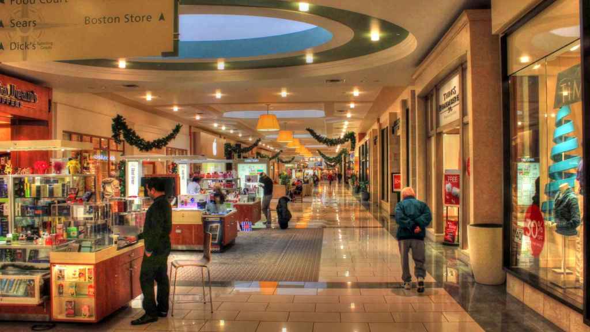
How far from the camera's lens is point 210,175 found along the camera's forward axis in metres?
14.8

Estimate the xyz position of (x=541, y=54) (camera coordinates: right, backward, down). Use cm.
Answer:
(273, -491, -124)

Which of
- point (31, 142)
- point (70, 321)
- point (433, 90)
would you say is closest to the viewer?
point (70, 321)

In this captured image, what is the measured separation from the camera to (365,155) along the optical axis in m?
27.7

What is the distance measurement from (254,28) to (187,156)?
15.8ft

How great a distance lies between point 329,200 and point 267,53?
15.1m

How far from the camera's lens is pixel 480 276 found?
20.3ft

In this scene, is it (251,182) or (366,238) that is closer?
(366,238)

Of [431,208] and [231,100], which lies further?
[231,100]

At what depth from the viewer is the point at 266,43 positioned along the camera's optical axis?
9.71m

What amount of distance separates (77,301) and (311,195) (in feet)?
80.1

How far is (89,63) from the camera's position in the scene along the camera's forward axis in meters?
9.55

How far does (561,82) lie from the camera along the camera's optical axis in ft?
15.5

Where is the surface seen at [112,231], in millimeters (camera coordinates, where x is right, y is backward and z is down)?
(-2215, -5359, 799)

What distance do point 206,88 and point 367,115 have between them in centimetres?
932

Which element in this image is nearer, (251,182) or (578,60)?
(578,60)

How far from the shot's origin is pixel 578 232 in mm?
4453

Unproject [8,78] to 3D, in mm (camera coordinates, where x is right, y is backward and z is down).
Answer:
(-5725, -8859, -1747)

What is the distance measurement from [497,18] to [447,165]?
4684mm

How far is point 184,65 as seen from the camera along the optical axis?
10219 millimetres

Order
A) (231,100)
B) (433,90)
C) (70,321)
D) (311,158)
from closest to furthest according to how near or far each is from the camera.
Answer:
1. (70,321)
2. (433,90)
3. (231,100)
4. (311,158)

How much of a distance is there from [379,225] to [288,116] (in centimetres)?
813

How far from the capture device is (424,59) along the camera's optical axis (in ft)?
29.4
